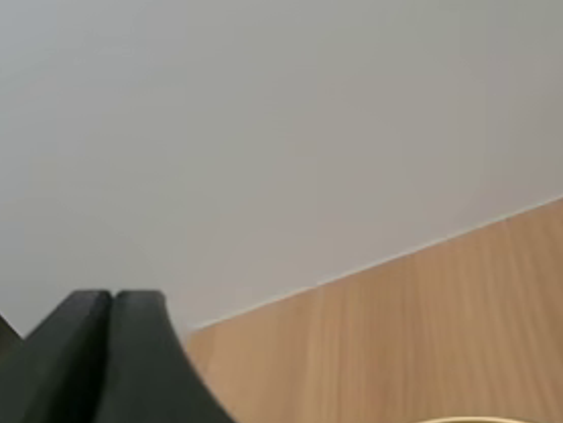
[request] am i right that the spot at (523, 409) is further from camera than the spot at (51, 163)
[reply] no
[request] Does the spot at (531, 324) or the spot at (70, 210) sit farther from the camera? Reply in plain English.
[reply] Seen from the camera, of the spot at (531, 324) and the spot at (70, 210) the further one is the spot at (70, 210).
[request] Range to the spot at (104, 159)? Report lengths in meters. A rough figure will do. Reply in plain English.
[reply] From the viewpoint of this photo, the spot at (104, 159) is 0.57 m away.
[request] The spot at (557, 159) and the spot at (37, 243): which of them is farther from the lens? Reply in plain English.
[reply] Out of the spot at (557, 159) and the spot at (37, 243), the one further from the camera is the spot at (37, 243).
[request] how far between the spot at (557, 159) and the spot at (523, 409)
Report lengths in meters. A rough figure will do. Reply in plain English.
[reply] The actual distance between the spot at (557, 159) and the spot at (523, 409) is close to 0.18 m.
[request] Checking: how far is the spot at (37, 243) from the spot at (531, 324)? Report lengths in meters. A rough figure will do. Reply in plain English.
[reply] The distance of the spot at (37, 243) from the spot at (531, 324) is about 0.37 m.
